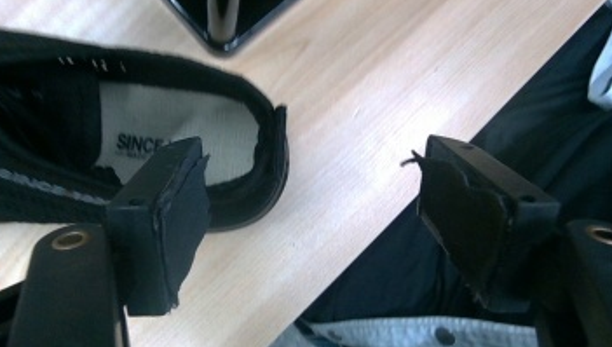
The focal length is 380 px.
Which of these two is further from the camera: the point at (428, 295), the point at (539, 211)? Answer: point at (428, 295)
How far from the camera would you say the point at (279, 224) is? Use millimeters. Answer: 239
Which is nearer to us in this shot, the point at (47, 278) or the point at (196, 173)? Answer: point at (47, 278)
From this vantage point, how far off is the point at (564, 295)? Use millimeters. Answer: 71
I'm wondering how far the point at (564, 295) is from the point at (47, 278). Use millimeters. Answer: 91
